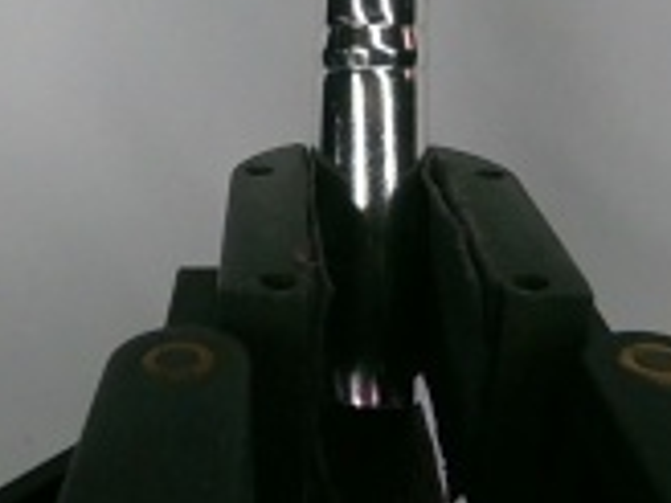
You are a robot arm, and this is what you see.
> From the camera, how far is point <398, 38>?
8.2 cm
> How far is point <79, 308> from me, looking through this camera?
16.7 cm
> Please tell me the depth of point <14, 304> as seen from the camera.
16.7 cm
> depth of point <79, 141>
16.3 cm
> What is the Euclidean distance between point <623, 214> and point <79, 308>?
10.3 cm
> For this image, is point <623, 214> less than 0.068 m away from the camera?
No
